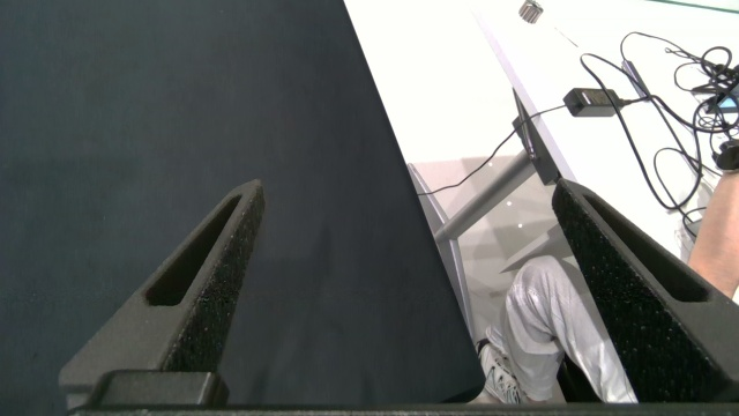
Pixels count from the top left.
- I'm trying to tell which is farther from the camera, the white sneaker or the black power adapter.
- The white sneaker.
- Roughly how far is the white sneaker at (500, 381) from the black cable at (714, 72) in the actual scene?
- 1.020 m.
